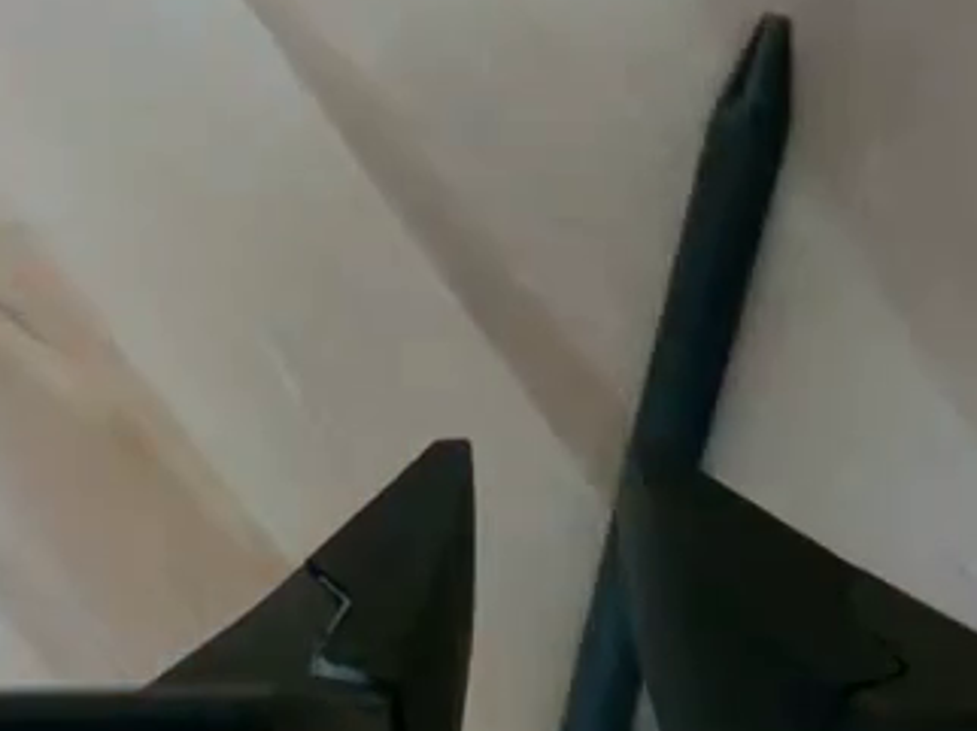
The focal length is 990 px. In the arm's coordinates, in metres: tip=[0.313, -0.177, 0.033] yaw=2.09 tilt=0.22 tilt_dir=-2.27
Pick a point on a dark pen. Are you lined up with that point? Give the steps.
Dark pen: at (696, 335)
Where the gripper would land: (546, 418)
Error right in the picture ≈ 0.020 m
Error up in the picture ≈ 0.013 m
Picture right, in the arm's axes = (cos(yaw), sin(yaw)) = (cos(2.09), sin(2.09)) = (-0.496, 0.868)
Picture up, in the arm's axes = (-sin(yaw), cos(yaw)) = (-0.868, -0.496)
Move = error right · picture right + error up · picture up = 0.020 · (-0.496, 0.868) + 0.013 · (-0.868, -0.496) = (-0.021, 0.011) m
Target = tip + move = (0.313, -0.177) + (-0.021, 0.011) = (0.292, -0.166) m
Length of the move = √((-0.021)² + 0.011²) = 0.024 m
Lined up (within 0.02 m)? 0.024 ≥ 0.02, so no
